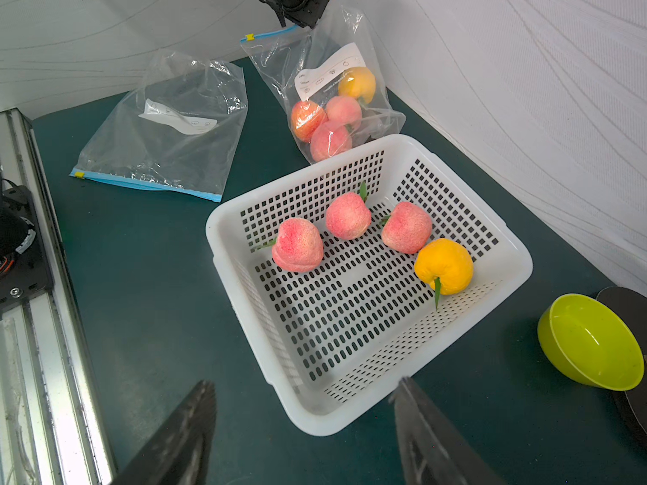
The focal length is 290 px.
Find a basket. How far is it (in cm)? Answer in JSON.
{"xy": [314, 419], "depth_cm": 26.1}
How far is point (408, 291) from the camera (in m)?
0.45
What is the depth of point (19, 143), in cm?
53.3
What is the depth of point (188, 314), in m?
0.41
